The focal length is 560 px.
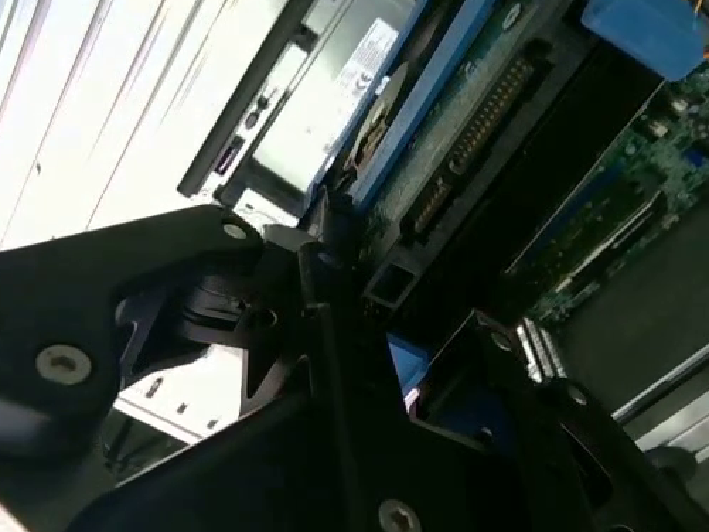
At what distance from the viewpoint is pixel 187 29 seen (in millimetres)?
442

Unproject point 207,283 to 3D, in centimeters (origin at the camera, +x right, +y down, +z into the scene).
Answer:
(-2.8, 0.3, 10.5)

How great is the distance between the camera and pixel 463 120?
108mm

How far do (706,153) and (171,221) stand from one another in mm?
477

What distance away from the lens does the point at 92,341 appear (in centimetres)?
7.2

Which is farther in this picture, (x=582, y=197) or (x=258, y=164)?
(x=582, y=197)

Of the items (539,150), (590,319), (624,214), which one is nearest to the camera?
(539,150)

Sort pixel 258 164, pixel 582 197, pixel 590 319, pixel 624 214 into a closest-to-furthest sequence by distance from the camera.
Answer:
1. pixel 258 164
2. pixel 624 214
3. pixel 582 197
4. pixel 590 319

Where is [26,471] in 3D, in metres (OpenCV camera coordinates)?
(-0.038, 0.024, 0.063)

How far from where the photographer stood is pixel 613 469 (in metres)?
0.100

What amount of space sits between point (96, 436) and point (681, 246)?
49.6 cm

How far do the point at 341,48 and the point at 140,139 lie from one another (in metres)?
0.266

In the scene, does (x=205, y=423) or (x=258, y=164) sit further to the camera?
(x=205, y=423)

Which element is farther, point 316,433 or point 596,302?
point 596,302

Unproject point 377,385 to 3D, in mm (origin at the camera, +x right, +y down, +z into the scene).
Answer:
(3, 18, 83)

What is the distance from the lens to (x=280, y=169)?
0.327 m

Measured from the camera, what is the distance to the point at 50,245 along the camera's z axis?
0.272 feet

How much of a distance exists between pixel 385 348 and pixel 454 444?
19 mm

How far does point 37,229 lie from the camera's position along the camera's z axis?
1.768ft

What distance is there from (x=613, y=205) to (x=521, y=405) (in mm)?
382

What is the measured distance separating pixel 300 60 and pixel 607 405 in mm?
323

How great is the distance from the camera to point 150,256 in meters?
0.091

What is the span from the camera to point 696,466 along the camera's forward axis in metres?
0.658
